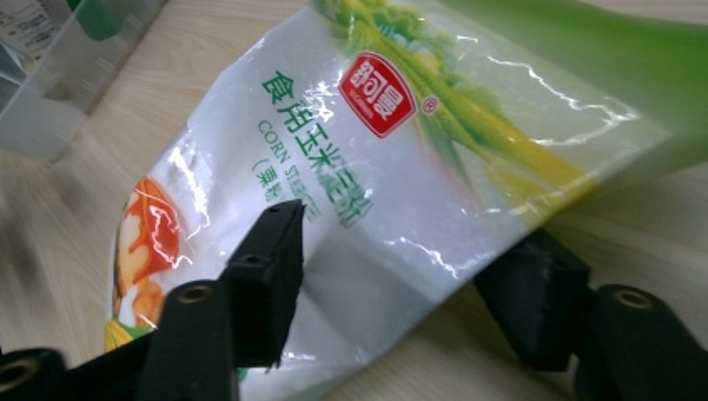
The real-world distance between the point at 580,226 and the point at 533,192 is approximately 0.033 m.
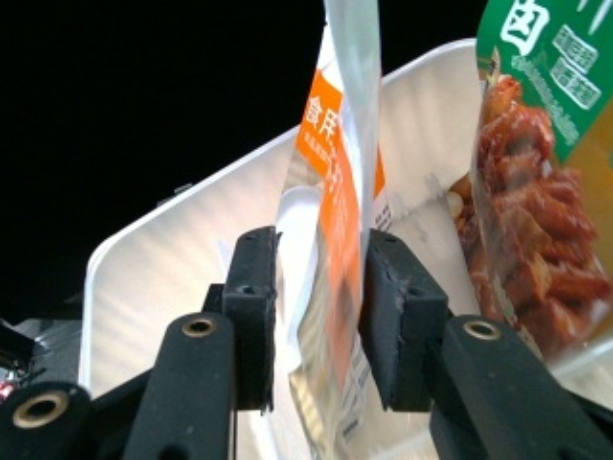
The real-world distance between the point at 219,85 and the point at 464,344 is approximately 0.870 m.
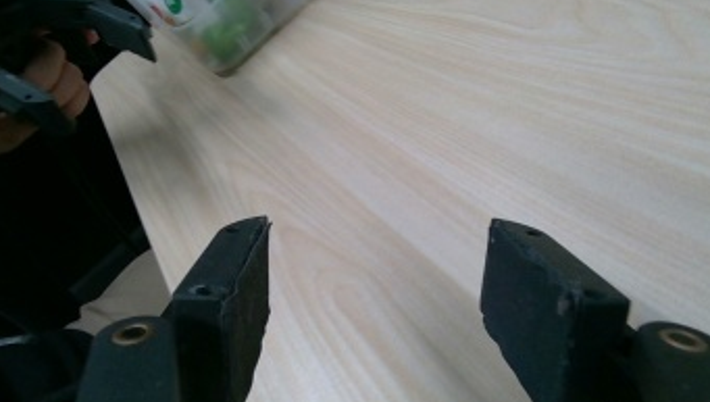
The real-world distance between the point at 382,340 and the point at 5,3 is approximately 0.279 m.
